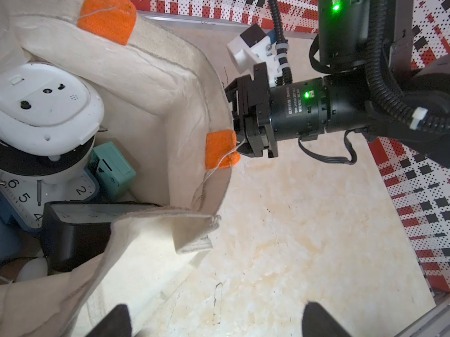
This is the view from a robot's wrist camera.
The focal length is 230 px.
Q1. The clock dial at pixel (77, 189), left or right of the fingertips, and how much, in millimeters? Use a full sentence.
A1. Measured left/right from the fingertips, the clock dial at pixel (77, 189) sits 190 millimeters to the left.

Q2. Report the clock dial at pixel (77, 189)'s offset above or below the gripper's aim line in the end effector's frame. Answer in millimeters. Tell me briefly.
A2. Move the gripper 62 millimeters down.

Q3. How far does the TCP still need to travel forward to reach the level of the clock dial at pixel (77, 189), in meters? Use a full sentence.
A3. The forward distance from the fingertips along the approach axis to the clock dial at pixel (77, 189) is 0.221 meters.

